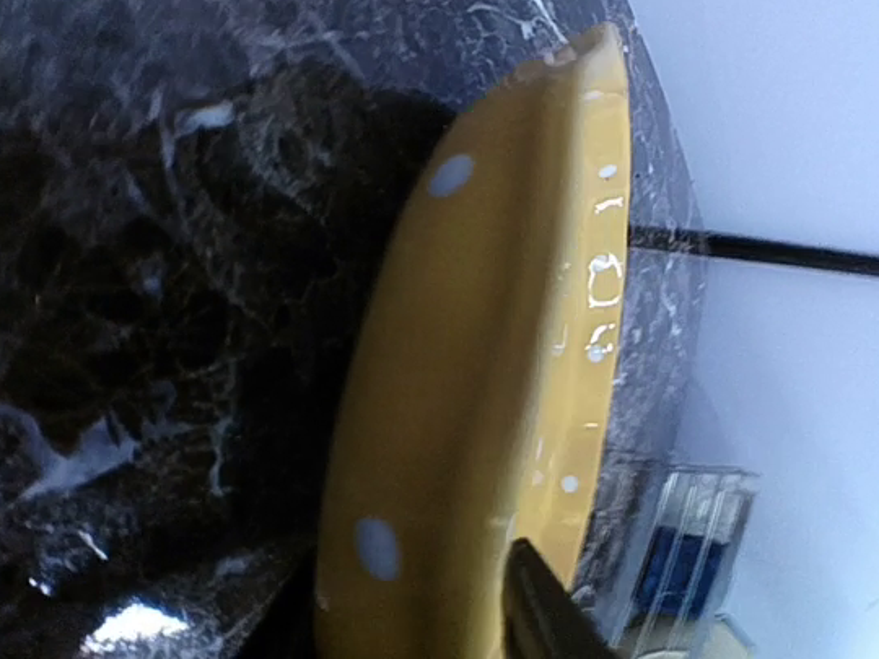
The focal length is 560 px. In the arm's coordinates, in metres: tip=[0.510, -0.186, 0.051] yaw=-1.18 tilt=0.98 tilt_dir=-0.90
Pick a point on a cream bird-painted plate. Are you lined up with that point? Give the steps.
Cream bird-painted plate: pixel (471, 435)
Spot straight below the gripper: (302, 511)
Gap right in the picture ≈ -0.010 m (as if seen from straight overhead; perspective puts the point's pixel right of the landing spot)
Gap up in the picture ≈ 0.038 m
Picture right, in the arm's axes = (cos(yaw), sin(yaw)) = (cos(-1.18), sin(-1.18)) = (0.381, -0.925)
Picture up, in the arm's axes = (-sin(yaw), cos(yaw)) = (0.925, 0.381)
Move = gap right × picture right + gap up × picture up = -0.010 × (0.381, -0.925) + 0.038 × (0.925, 0.381) = (0.031, 0.024) m
New position = tip + move = (0.510, -0.186) + (0.031, 0.024) = (0.541, -0.162) m
Distance to move = √(0.031² + 0.024²) = 0.039 m
Lined up (within 0.02 m)? 0.039 ≥ 0.02, so no
